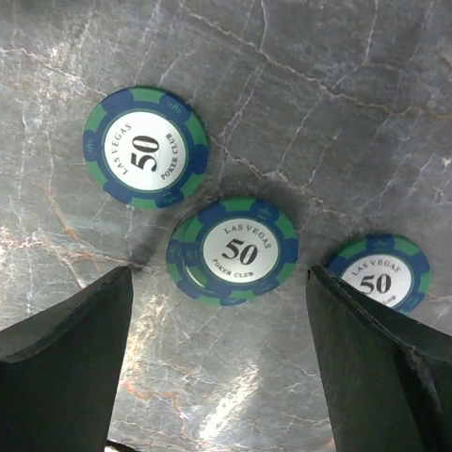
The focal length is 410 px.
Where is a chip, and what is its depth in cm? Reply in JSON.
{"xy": [146, 141], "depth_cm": 12.8}
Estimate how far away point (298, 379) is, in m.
0.179
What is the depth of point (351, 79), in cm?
11.9
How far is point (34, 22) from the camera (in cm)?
11.5
